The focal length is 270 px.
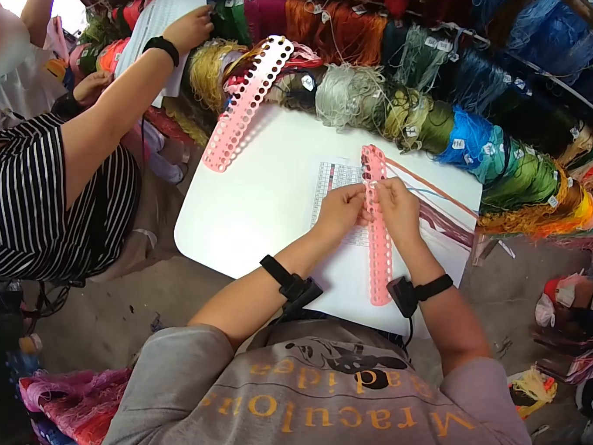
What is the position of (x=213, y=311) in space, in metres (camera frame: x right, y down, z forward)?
(-0.115, 0.124, 0.347)

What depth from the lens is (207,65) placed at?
0.461 meters

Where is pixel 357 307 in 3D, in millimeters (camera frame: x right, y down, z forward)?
(111, 159, 474)

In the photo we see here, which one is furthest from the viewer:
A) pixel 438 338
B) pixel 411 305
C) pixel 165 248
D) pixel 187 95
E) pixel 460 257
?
pixel 165 248

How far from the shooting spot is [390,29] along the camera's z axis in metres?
0.400

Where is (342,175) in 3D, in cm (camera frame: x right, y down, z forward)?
(8.8, -9.1, 50.4)

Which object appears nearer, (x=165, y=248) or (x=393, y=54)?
(x=393, y=54)

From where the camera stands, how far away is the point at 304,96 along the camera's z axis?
1.486 feet

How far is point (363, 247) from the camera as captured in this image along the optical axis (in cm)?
48.4

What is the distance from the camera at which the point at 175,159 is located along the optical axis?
1.407 m

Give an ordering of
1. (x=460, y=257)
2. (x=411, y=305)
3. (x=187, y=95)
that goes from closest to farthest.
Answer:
1. (x=411, y=305)
2. (x=460, y=257)
3. (x=187, y=95)

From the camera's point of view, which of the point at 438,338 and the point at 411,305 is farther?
the point at 411,305

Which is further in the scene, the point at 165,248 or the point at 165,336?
the point at 165,248

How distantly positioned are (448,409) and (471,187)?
1.463 feet

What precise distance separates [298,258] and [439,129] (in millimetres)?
332

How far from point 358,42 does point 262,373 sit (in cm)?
60.3

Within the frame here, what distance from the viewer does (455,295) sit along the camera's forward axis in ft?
1.218

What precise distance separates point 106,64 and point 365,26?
654 mm

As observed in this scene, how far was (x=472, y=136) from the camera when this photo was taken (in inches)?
15.32

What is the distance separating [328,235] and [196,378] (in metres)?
0.264

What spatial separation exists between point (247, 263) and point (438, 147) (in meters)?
0.422

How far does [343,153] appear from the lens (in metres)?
0.508

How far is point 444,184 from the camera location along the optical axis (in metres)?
0.489
